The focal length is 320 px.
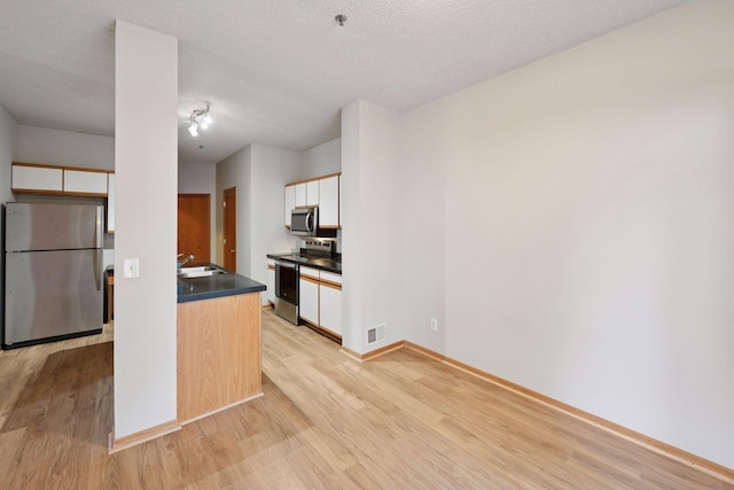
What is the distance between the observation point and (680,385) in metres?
1.84

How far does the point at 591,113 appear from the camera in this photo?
2150 millimetres

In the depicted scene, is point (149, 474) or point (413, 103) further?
point (413, 103)

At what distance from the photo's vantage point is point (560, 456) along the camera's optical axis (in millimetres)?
1864

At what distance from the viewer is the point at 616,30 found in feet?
6.65

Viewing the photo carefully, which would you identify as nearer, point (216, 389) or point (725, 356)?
point (725, 356)

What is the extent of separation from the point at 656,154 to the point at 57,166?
235 inches

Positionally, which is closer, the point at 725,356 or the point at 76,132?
the point at 725,356

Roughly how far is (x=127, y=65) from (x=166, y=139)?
46 centimetres

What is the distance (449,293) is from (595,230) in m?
1.31

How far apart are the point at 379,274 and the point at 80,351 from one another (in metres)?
3.27

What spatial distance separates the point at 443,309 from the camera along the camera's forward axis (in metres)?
3.11

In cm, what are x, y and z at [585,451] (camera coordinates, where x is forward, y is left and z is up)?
(190, -131, -124)

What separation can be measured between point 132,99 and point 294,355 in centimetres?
253

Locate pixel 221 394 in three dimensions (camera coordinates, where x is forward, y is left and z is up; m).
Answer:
(2.31, 1.06, -1.09)

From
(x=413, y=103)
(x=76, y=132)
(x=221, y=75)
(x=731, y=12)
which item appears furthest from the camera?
(x=76, y=132)

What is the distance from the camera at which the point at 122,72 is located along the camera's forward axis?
189 centimetres

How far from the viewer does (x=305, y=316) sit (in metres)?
4.08

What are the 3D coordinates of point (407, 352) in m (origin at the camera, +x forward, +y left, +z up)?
(3.37, -0.43, -1.15)

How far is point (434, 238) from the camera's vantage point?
10.4 feet

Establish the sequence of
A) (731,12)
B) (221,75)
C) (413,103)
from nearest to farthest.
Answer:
(731,12) → (221,75) → (413,103)

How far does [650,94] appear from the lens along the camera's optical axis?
1920 millimetres

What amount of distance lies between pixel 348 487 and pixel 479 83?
3.09 m
